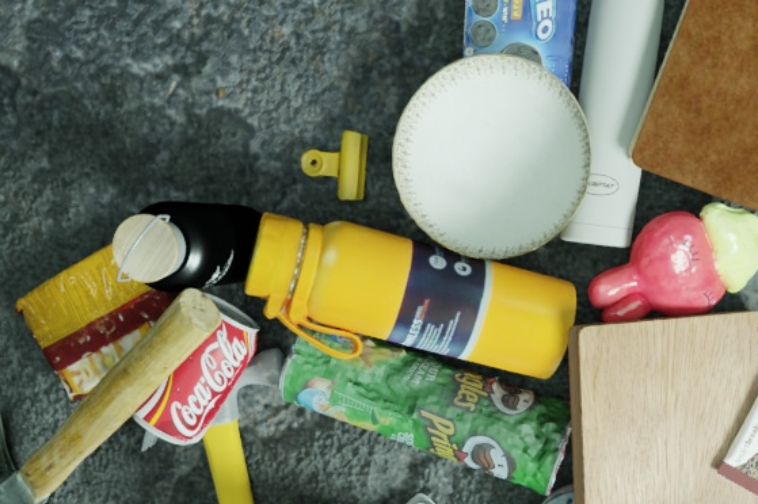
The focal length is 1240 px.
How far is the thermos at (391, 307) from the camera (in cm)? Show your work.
Edges: (251, 257), (568, 336)
Real span across the view ≈ 23.6 cm
Apparent span = √((568 - 251)² + (336 - 257)²) = 327 px
Distance = focal length × real span / apparent span = 1240 × 23.6 / 327 = 89.5 cm
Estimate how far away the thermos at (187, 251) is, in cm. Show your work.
Edges: (112, 243), (253, 250)
Real span across the view ≈ 9.9 cm
Apparent span = √((253 - 112)² + (250 - 243)²) = 141 px
Distance = focal length × real span / apparent span = 1240 × 9.9 / 141 = 87.1 cm
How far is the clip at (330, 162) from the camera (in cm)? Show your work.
Edges: (344, 130), (343, 201)
Real span across the view ≈ 5.4 cm
Apparent span = √((344 - 343)² + (201 - 130)²) = 71 px
Distance = focal length × real span / apparent span = 1240 × 5.4 / 71 = 94.3 cm
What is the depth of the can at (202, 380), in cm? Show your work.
Edges: (232, 305), (145, 447)
Real span across the view ≈ 12.6 cm
Apparent span = √((232 - 145)² + (447 - 305)²) = 167 px
Distance = focal length × real span / apparent span = 1240 × 12.6 / 167 = 93.6 cm
